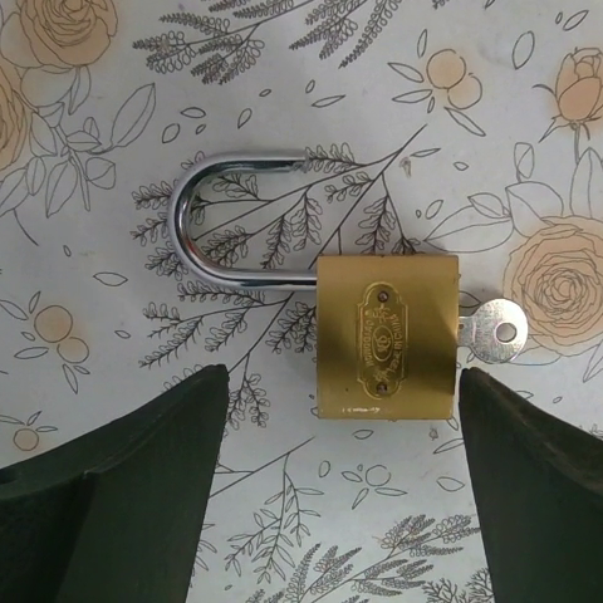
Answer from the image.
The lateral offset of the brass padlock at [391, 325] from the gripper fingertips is 1.3 centimetres right.
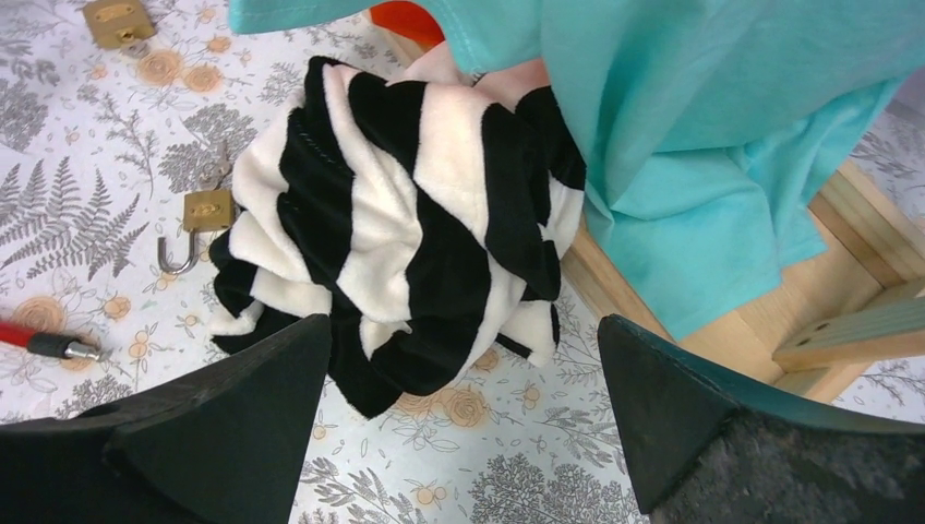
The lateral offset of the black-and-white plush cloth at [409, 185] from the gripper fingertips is 3.7 centimetres left.
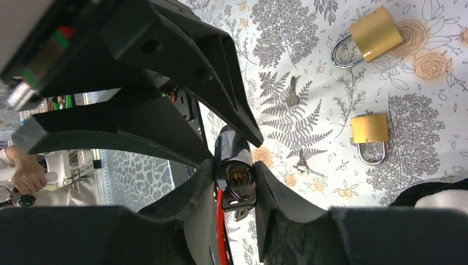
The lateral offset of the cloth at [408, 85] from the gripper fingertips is 18.8 centimetres right.
